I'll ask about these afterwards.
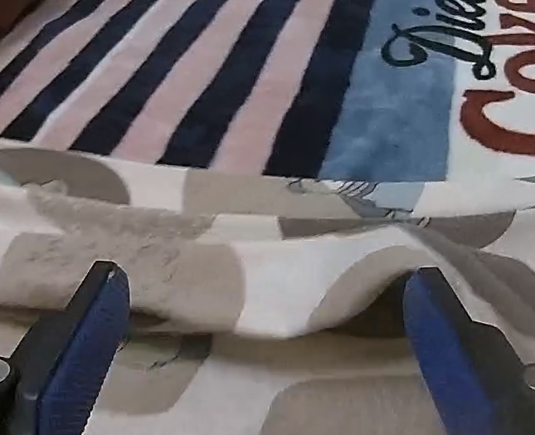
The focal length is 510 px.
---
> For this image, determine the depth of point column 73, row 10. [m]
0.459m.
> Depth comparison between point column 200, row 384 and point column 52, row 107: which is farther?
Point column 52, row 107.
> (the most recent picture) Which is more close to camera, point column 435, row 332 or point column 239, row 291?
Point column 435, row 332.
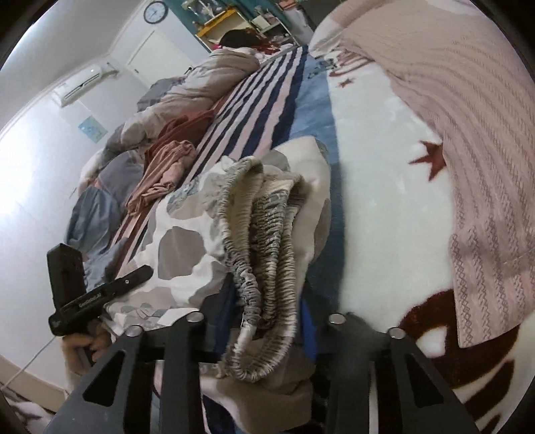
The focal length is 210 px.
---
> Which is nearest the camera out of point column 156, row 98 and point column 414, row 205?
Point column 414, row 205.
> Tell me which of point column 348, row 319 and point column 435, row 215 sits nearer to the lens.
Point column 348, row 319.
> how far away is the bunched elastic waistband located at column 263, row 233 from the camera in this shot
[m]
0.107m.
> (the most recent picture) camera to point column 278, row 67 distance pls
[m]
0.689m.
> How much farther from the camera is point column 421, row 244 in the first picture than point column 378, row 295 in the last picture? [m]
0.067m.
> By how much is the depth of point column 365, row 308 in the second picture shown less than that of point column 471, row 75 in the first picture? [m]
0.210m.
